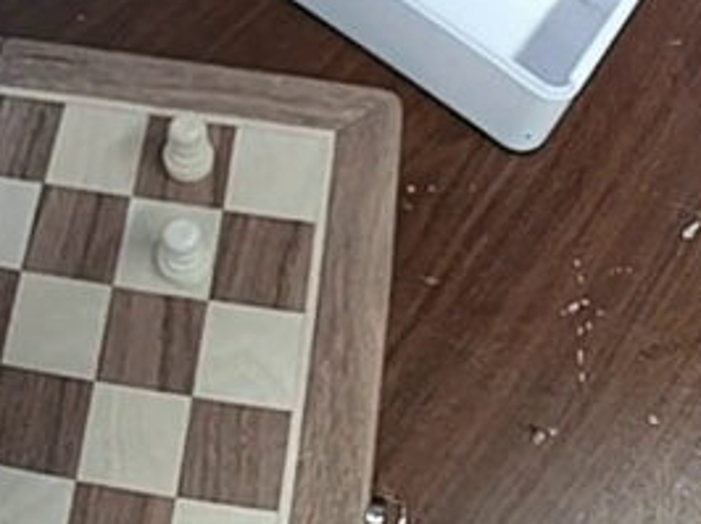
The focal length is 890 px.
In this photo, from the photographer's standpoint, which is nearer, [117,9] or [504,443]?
[504,443]

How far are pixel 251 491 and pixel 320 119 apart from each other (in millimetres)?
124

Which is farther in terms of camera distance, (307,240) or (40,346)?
(307,240)

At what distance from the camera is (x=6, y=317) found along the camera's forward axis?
0.258 metres

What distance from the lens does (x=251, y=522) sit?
24.9 centimetres

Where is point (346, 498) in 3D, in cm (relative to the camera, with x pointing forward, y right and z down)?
(25.5, 0.0, 7.0)

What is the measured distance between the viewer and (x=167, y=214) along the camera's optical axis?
0.910ft

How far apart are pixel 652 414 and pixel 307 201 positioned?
5.66 inches

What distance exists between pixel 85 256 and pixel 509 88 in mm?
153

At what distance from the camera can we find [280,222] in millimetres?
282

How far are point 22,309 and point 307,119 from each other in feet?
0.370

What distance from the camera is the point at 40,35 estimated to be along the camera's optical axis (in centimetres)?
32.2

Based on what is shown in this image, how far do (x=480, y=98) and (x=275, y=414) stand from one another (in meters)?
0.136

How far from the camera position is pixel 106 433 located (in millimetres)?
251

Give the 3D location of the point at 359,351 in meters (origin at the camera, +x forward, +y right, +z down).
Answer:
(0.271, 0.003, 0.027)

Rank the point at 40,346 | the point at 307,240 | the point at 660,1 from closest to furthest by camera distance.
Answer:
the point at 40,346 < the point at 307,240 < the point at 660,1

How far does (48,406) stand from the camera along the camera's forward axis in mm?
251

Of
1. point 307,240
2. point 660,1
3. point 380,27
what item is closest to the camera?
point 307,240

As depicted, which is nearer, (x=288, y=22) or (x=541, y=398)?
(x=541, y=398)

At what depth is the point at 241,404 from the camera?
0.854 feet

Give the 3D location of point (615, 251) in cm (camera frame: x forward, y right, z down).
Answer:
(32.2, 9.9, -0.2)

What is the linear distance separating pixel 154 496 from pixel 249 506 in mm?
27

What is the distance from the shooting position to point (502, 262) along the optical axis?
1.033ft
